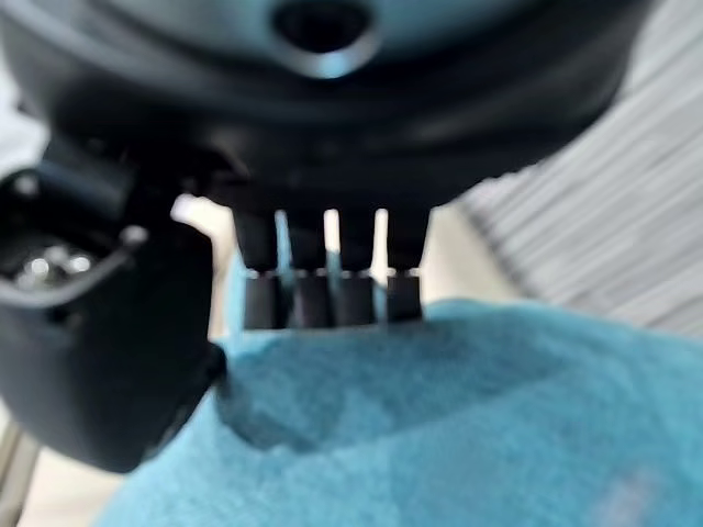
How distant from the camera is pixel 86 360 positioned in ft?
0.20

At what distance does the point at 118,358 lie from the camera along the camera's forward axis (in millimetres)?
64

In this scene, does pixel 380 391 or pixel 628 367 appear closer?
pixel 380 391

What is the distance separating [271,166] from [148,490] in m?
0.09

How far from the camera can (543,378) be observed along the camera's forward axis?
124 mm

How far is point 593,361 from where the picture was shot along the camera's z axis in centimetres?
12.8

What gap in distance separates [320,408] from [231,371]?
0.090ft

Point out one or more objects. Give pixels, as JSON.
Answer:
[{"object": "teal cushion", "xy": [460, 428]}]

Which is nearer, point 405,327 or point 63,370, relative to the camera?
point 63,370

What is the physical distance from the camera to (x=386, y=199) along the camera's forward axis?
7.9cm

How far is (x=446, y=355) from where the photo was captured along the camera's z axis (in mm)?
128

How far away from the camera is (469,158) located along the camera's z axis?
0.07 m

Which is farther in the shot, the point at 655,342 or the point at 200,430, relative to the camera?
the point at 655,342

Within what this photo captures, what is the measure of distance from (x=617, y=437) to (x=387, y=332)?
9.5 centimetres

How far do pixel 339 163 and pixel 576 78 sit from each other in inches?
1.57

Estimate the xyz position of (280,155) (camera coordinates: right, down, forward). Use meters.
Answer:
(-0.013, -0.022, 0.061)

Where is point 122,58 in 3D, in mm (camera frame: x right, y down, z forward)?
(-31, -29, 44)

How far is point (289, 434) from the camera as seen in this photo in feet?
0.29
